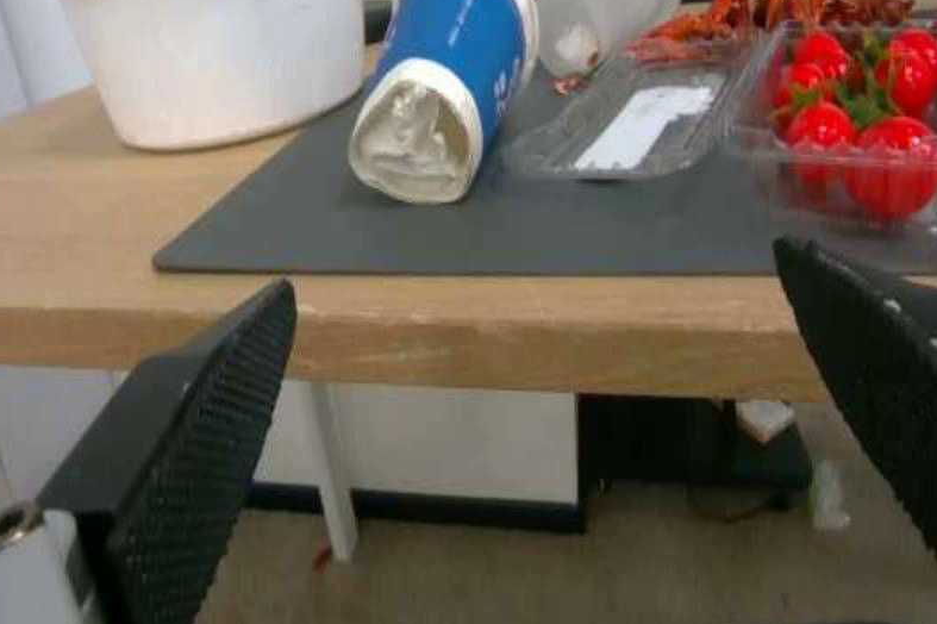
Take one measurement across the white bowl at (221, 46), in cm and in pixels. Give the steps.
Actual size ~ 18.7 cm
Edges: (89, 65), (362, 26)
Size in pixels = sqrt((362 - 89)**2 + (65 - 26)**2) = 276 px
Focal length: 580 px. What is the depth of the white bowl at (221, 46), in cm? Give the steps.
Depth = focal length * actual size / size in pixels = 580 * 18.7 / 276 = 39.3 cm
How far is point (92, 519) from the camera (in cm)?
6.6
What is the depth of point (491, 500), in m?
1.139
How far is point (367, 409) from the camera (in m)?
1.137
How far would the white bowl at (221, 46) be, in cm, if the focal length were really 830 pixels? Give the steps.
Depth = focal length * actual size / size in pixels = 830 * 18.7 / 276 = 56.2 cm
